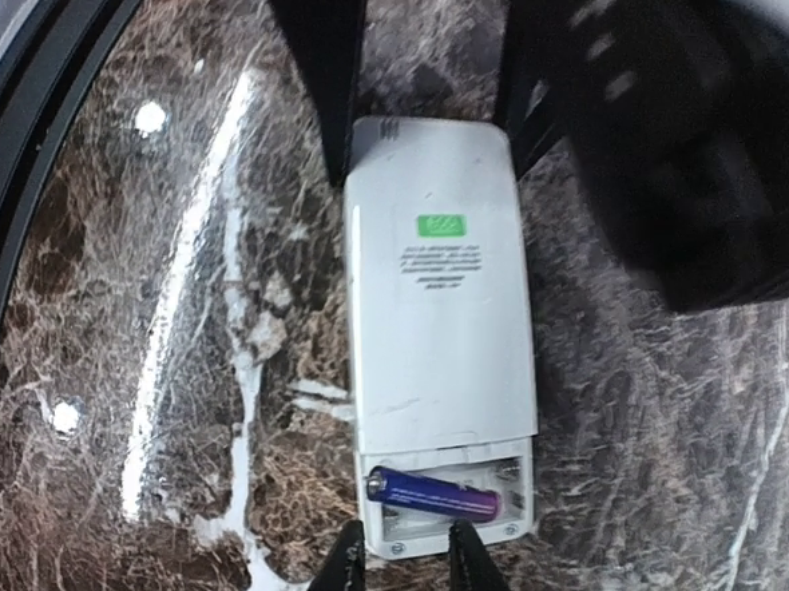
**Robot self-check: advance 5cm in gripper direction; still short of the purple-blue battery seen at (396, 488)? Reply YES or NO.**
NO.

